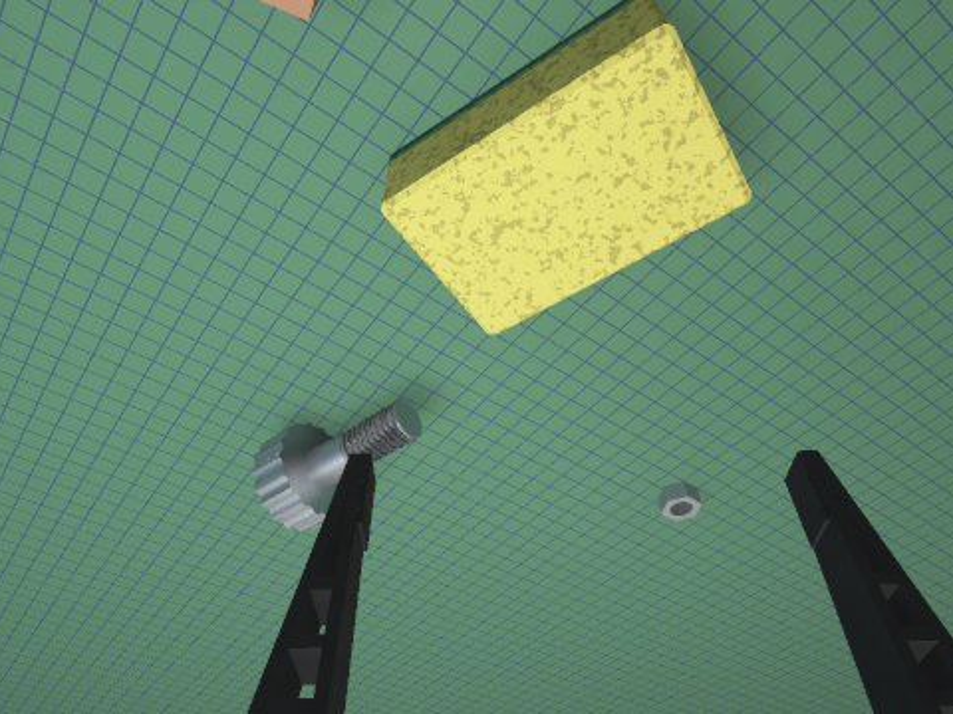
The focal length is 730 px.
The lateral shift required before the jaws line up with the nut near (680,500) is 8.6 cm to the right.
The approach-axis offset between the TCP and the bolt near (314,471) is 12.4 cm.
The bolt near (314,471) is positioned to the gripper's left.
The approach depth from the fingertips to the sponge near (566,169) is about 12.1 cm.
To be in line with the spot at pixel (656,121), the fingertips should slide 3.5 cm to the right.
